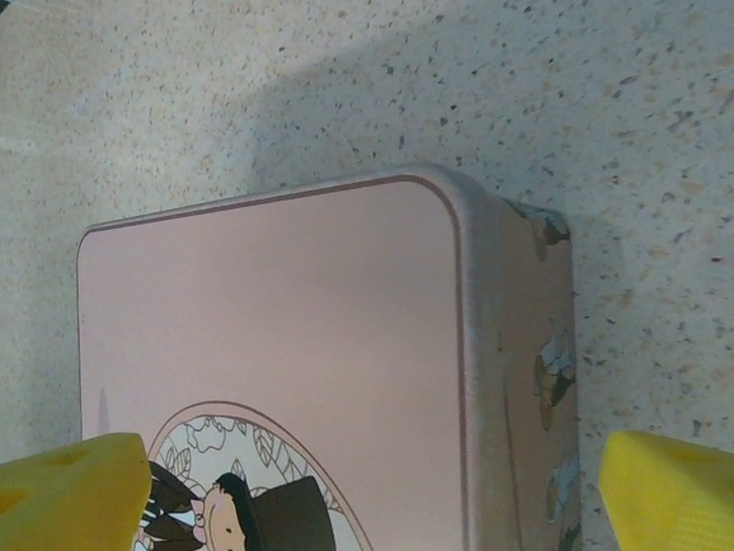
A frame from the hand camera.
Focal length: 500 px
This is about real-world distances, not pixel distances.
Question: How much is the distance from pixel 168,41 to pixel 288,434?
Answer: about 28 centimetres

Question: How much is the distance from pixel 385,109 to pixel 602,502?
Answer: about 17 centimetres

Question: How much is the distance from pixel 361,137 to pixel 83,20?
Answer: about 30 centimetres

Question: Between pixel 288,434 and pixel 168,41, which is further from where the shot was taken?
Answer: pixel 168,41

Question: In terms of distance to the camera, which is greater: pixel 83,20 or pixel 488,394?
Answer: pixel 83,20

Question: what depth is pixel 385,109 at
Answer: about 21 centimetres

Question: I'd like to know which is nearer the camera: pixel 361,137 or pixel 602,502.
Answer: pixel 602,502

